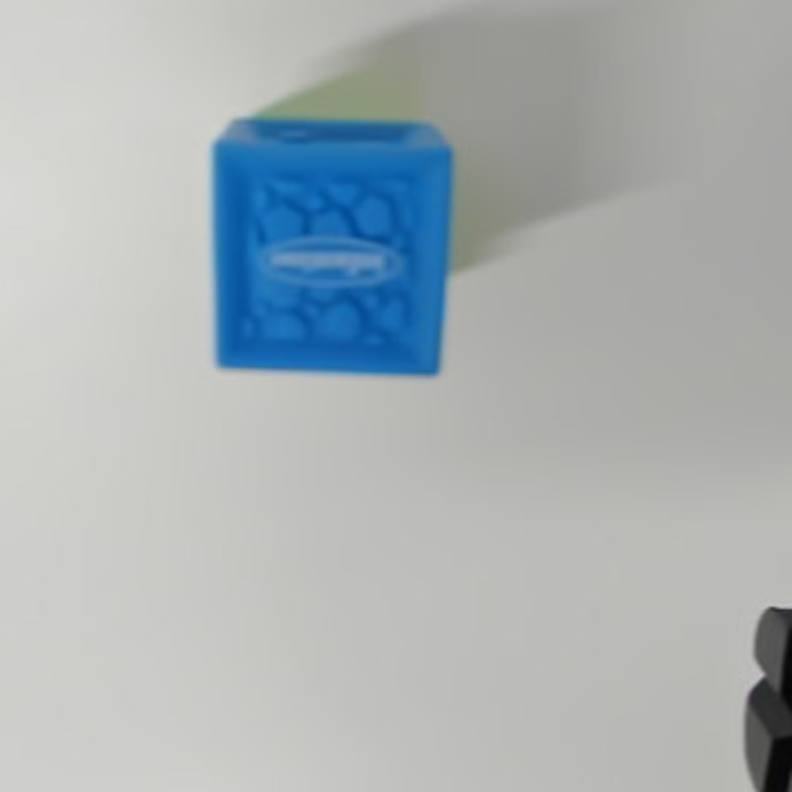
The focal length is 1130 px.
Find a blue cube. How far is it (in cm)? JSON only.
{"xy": [333, 208], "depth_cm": 25.5}
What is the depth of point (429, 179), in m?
0.252
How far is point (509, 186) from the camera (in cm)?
35.6
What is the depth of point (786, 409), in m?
0.376
